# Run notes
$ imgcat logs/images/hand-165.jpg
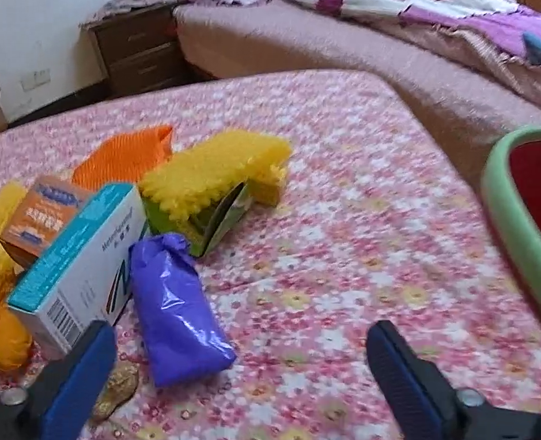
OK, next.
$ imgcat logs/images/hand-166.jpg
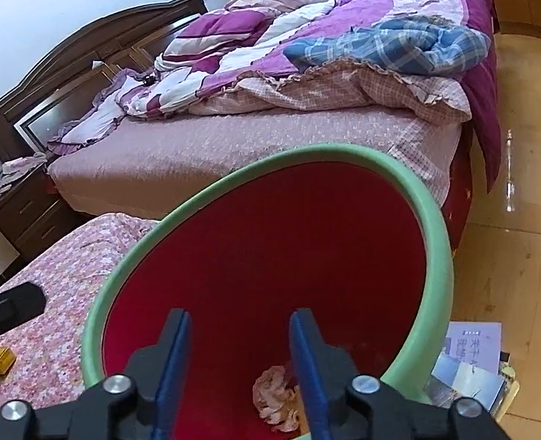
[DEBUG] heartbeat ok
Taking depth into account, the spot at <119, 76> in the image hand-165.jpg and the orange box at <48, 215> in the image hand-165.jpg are 1.72 m apart.
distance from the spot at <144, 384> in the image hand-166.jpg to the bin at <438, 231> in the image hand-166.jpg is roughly 0.15 m
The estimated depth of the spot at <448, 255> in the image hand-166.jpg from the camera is 0.16 m.
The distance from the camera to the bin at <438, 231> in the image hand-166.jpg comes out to 0.17 m.
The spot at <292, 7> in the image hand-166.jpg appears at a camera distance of 1.57 m.
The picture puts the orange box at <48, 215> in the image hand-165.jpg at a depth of 0.16 m.
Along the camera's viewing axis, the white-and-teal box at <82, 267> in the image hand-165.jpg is 0.13 m out.
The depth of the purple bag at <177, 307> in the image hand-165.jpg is 0.15 m.
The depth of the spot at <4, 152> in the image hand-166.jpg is 1.69 m.
